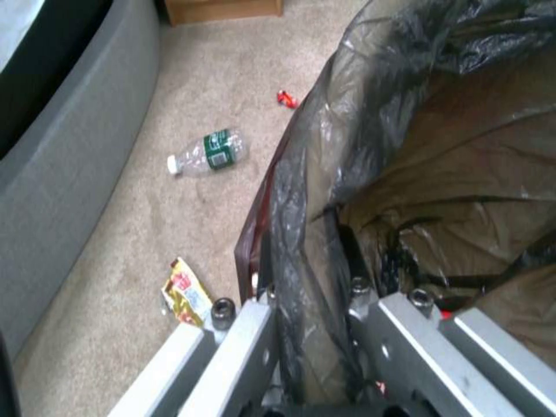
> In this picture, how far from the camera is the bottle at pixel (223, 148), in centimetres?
67.5 cm, roughly.
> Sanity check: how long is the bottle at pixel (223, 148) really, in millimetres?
I'd guess 195 mm.
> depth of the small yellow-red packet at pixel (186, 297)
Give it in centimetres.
Maybe 54.1 cm.
